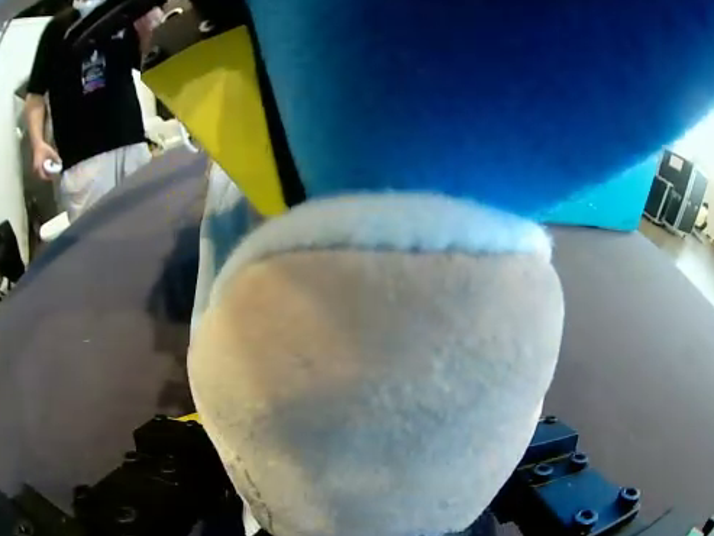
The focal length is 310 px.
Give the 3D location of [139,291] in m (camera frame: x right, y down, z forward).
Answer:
(-0.171, 0.015, 0.196)

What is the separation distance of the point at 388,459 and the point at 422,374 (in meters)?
0.016

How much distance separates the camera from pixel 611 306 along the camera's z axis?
20.4 centimetres

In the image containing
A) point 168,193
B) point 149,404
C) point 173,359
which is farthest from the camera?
point 168,193

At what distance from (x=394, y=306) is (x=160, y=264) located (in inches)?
10.15

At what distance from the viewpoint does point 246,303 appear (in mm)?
42

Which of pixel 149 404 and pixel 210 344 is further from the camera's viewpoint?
pixel 149 404

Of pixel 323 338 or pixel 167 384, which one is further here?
pixel 167 384

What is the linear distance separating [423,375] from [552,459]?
0.057 metres

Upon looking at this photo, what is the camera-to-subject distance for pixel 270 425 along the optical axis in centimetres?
4.1

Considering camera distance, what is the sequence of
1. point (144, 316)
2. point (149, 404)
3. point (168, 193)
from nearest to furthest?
point (149, 404) < point (144, 316) < point (168, 193)

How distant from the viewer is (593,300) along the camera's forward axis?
21.1 centimetres

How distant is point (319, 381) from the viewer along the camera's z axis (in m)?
0.040

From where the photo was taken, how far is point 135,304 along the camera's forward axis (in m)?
0.184

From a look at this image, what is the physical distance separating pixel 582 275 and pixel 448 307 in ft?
0.953

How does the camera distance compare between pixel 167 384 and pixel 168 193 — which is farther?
pixel 168 193

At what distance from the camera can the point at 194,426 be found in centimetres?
6.8

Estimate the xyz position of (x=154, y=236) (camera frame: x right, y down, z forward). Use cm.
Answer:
(-21.2, -3.7, 26.8)

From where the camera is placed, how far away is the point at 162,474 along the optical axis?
1.90 inches

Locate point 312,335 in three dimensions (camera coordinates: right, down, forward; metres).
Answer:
(-0.006, 0.009, 0.040)

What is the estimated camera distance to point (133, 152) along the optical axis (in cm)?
81.2

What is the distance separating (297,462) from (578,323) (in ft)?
0.758

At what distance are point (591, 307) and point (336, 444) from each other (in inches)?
10.23
